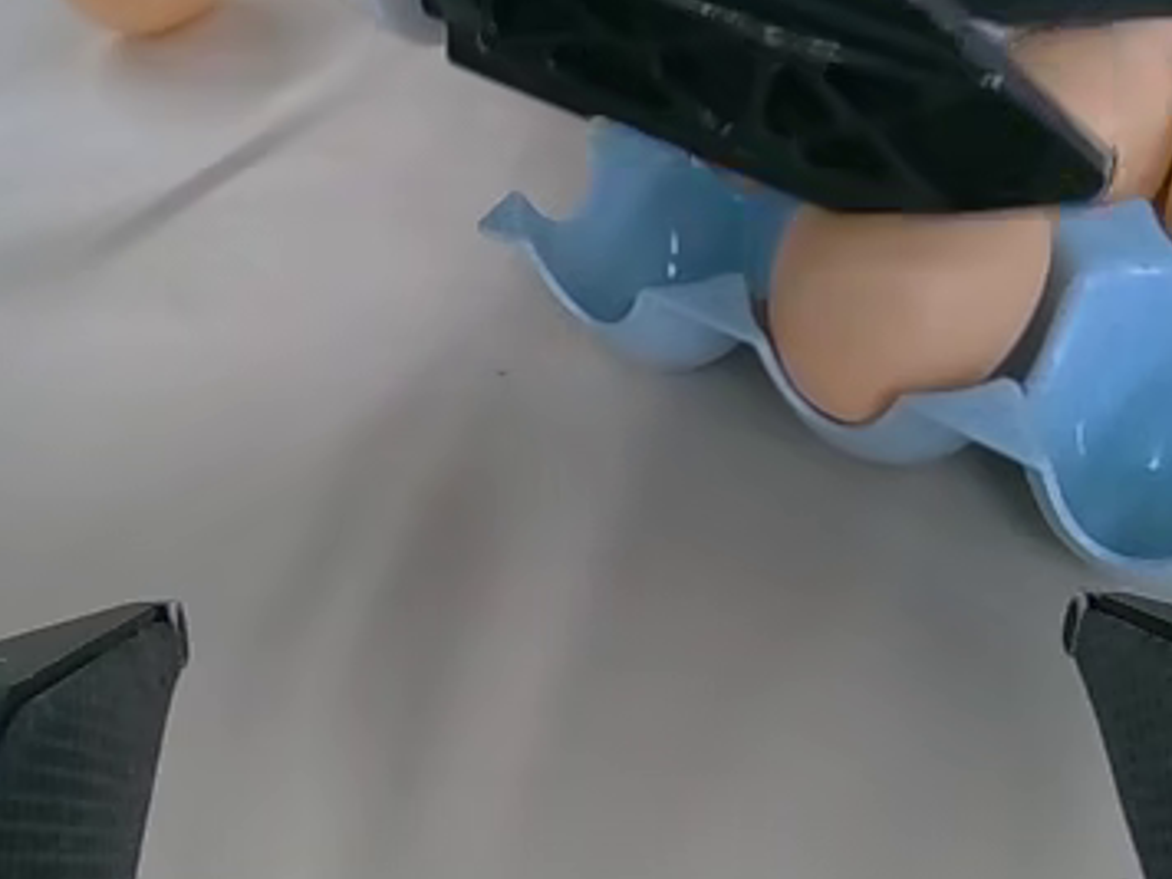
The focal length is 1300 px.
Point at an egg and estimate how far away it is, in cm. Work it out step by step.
Position in the image: (890, 307)
Edges: (768, 315), (1028, 318)
Apparent size = √((1028 - 768)² + (318 - 315)²) = 260 px
Physical size ≈ 3.8 cm
Distance = focal length × physical size / apparent size = 1300 × 3.8 / 260 = 19.0 cm
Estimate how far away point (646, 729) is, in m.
0.191
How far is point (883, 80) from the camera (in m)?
0.152
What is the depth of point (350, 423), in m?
0.236
